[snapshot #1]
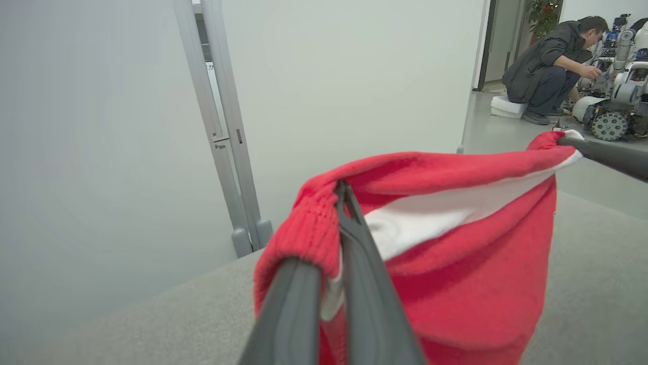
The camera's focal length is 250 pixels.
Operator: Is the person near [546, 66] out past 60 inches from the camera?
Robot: Yes.
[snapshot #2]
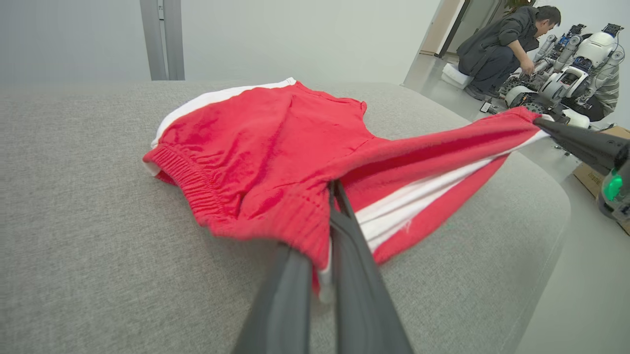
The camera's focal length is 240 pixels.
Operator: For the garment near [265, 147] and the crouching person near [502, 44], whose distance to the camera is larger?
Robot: The crouching person.
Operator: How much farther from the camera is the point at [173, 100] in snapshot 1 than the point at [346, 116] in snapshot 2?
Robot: 5.8 inches.
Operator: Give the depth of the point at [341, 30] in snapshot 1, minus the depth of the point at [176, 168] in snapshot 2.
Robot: 18.5 inches.
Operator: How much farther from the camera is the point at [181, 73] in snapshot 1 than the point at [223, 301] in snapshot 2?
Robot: 13.7 inches.
